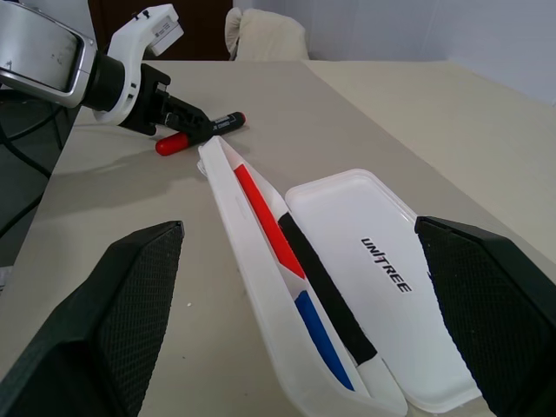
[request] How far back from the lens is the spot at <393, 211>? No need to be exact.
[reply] ~320 millimeters
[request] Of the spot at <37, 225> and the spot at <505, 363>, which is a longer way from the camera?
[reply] the spot at <37, 225>
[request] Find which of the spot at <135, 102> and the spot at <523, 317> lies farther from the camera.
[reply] the spot at <135, 102>
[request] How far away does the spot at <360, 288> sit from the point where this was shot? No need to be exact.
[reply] ~244 millimeters
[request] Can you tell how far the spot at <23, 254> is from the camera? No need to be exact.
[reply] ~252 millimeters
